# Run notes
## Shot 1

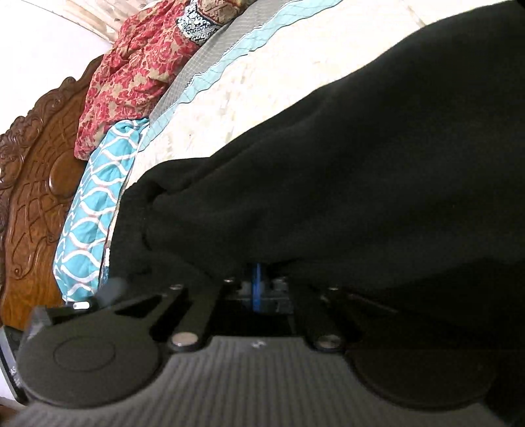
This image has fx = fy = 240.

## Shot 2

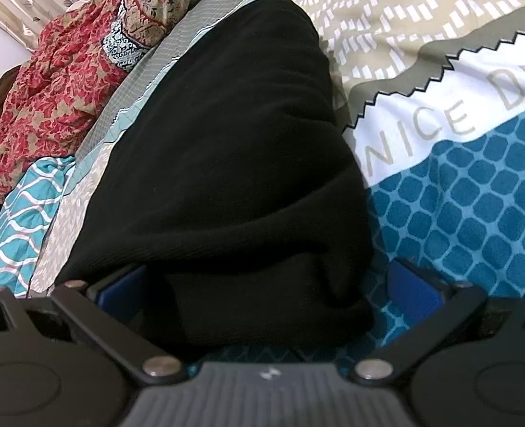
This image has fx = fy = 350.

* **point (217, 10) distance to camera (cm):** 52
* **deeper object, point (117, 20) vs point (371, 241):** point (117, 20)
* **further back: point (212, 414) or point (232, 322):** point (232, 322)
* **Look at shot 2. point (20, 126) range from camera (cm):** 96
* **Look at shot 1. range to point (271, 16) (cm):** 31
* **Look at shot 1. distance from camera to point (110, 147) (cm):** 66
